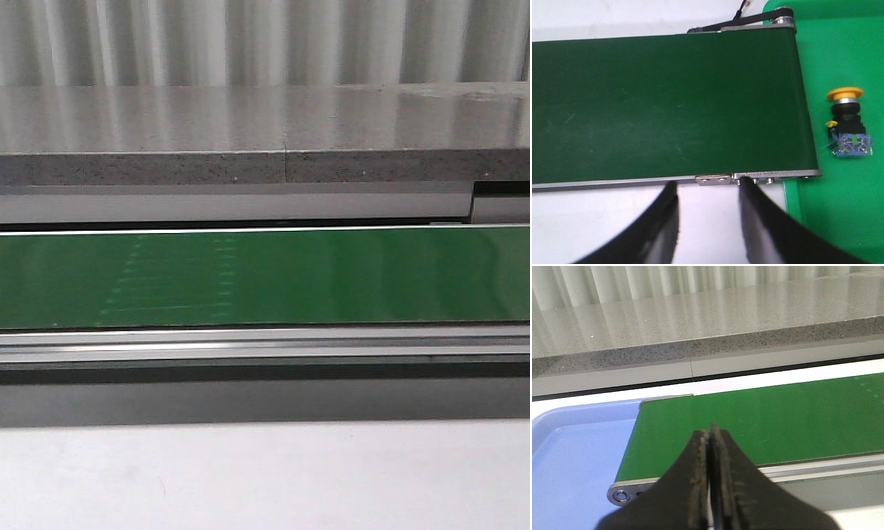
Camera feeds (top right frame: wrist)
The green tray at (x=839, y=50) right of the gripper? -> Yes
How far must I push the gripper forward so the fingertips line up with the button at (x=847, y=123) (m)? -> Close to 0.177 meters.
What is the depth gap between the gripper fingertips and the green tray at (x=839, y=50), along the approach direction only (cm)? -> Roughly 26.8 centimeters.
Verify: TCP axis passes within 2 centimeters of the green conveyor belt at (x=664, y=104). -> No
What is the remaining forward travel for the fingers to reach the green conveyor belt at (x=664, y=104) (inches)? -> Something like 6.1 inches.
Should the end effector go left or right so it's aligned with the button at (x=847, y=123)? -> right
